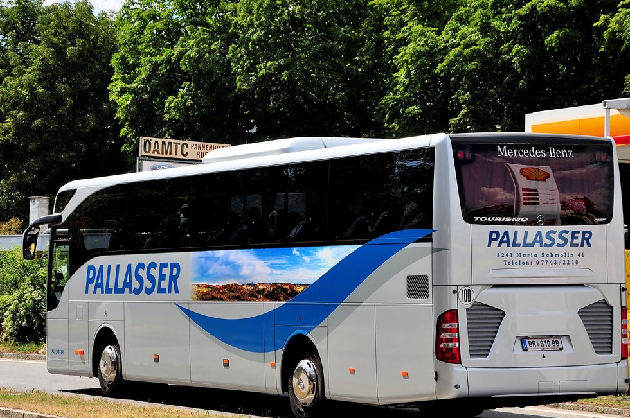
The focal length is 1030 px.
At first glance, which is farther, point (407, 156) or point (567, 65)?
point (567, 65)

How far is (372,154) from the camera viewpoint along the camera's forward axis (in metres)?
12.5

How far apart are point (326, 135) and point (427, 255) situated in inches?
1238

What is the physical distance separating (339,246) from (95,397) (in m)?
5.77

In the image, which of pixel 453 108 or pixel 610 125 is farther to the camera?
pixel 453 108

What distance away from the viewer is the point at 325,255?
12.9 meters

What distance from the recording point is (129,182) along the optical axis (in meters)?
16.8

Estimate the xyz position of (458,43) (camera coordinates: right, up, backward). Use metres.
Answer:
(4.87, 5.63, -35.04)

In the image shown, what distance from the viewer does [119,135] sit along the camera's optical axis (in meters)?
50.5

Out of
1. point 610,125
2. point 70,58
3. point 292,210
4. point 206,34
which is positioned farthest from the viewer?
point 70,58

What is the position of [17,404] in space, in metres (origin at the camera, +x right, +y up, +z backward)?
(-4.12, -2.71, -14.23)

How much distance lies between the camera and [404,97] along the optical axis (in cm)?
3682

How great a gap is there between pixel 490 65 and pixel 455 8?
1053cm

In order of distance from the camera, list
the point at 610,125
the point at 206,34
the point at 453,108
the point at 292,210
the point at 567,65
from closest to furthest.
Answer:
the point at 292,210 → the point at 610,125 → the point at 567,65 → the point at 453,108 → the point at 206,34

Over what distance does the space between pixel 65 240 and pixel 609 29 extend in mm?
17952

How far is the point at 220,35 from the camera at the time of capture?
43.0 metres

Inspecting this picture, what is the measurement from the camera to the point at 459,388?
1098 cm

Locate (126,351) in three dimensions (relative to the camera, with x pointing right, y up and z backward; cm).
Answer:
(-309, -234, -1688)

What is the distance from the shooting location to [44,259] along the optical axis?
101 feet

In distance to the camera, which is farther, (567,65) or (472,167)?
(567,65)

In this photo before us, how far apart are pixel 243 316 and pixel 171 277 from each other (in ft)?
5.99

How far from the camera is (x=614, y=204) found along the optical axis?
1198 cm

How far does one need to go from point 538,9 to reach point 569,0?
112 centimetres
